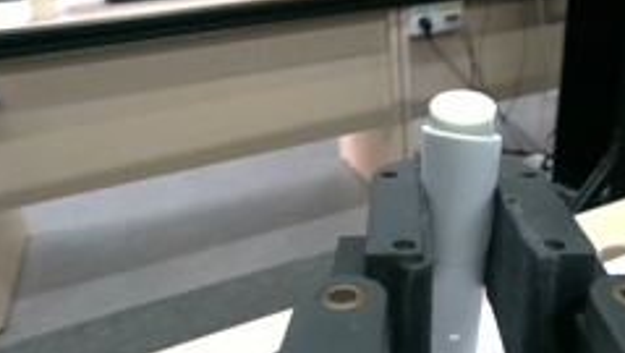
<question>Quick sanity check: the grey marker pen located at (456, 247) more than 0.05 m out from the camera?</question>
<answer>Yes.</answer>
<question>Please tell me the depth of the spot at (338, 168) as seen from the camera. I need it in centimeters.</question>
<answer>228.0</answer>
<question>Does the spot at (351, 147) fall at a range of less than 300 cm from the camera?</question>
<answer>Yes.</answer>
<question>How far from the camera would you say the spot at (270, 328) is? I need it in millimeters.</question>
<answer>470</answer>
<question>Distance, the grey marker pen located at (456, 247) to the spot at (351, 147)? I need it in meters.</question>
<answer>2.118</answer>
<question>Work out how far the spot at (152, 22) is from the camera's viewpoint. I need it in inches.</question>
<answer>38.3</answer>
